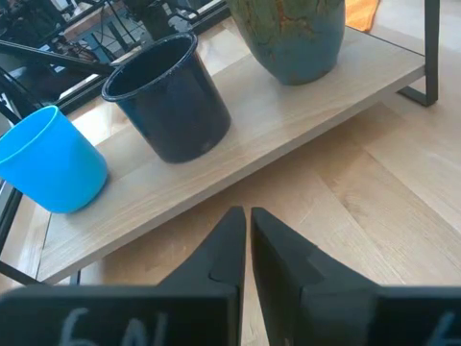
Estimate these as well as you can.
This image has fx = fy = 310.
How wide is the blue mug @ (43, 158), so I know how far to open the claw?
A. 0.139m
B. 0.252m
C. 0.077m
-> C
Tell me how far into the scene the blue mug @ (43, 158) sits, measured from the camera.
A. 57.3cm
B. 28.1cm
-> B
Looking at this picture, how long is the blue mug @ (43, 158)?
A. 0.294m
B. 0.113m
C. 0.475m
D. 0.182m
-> B
